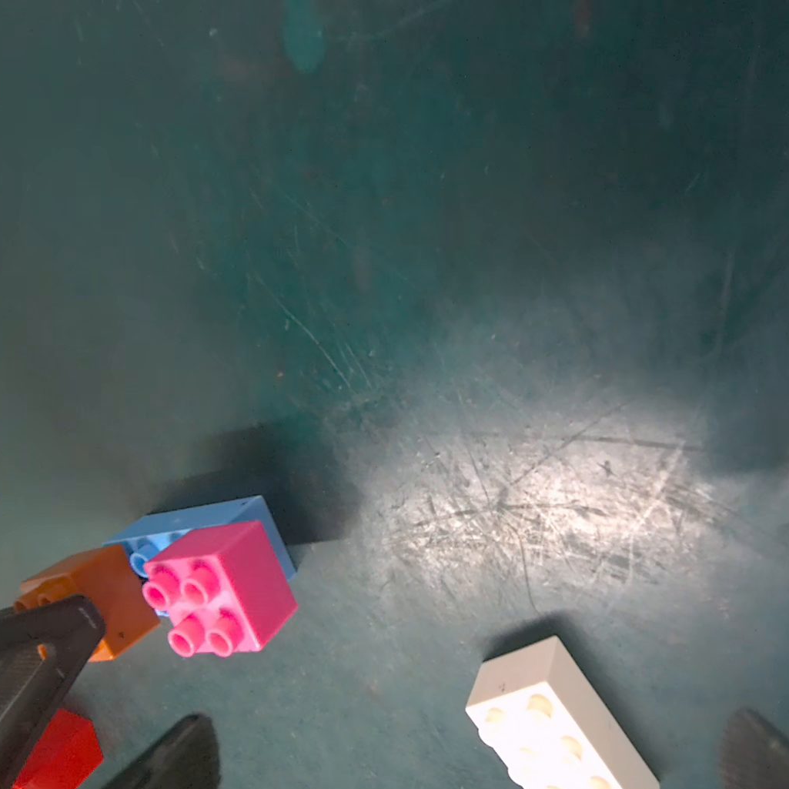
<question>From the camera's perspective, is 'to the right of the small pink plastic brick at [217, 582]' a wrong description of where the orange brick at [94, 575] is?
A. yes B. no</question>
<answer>A</answer>
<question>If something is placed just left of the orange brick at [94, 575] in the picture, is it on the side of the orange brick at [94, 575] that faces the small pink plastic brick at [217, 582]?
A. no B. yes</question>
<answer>A</answer>
